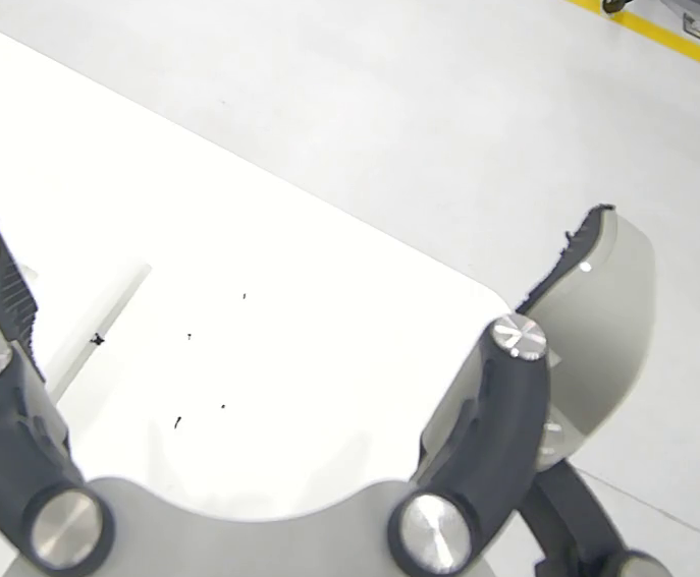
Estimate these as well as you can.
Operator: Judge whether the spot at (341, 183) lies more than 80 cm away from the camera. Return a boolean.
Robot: True
